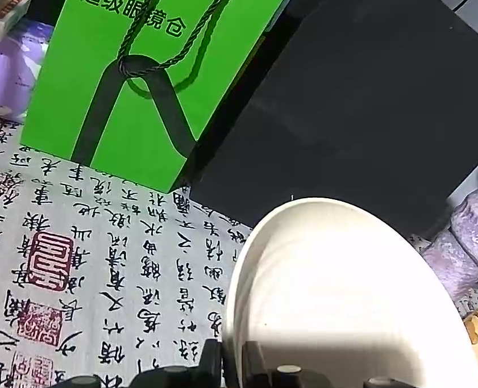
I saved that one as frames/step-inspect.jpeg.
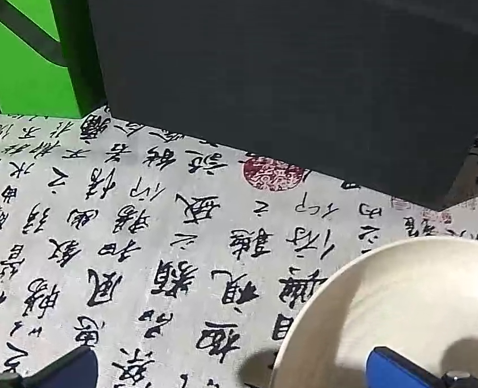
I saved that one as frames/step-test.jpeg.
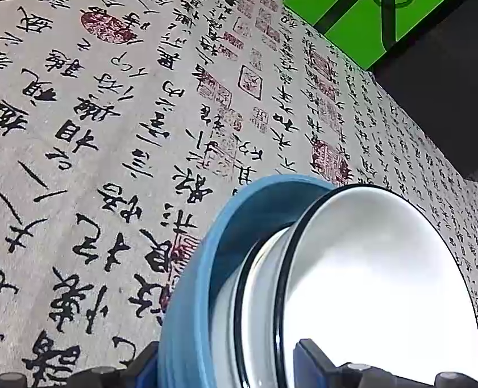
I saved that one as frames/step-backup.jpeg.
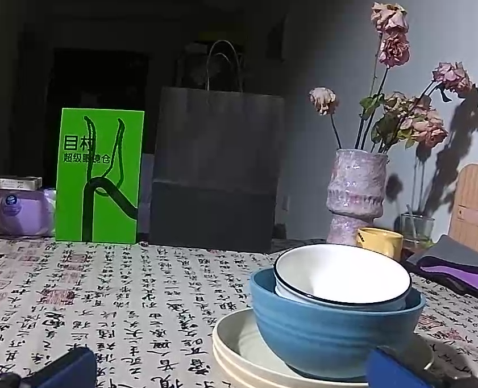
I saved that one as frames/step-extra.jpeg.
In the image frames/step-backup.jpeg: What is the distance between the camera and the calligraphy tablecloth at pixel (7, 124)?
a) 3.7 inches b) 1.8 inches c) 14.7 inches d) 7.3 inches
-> d
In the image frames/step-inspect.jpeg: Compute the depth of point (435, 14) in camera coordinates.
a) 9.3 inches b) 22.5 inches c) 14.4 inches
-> c
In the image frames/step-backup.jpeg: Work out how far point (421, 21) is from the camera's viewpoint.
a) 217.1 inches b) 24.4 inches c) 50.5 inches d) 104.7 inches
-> b
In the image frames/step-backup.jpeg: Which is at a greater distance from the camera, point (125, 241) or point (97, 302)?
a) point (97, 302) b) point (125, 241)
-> b
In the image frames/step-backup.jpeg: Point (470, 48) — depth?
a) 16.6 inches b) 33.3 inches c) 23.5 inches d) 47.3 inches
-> c
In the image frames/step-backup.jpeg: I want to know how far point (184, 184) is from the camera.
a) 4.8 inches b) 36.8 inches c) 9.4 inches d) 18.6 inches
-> c
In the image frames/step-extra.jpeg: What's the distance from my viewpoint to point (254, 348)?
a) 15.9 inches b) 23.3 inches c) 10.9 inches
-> a
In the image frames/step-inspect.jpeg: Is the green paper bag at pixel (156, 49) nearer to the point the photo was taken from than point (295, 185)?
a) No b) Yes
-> b
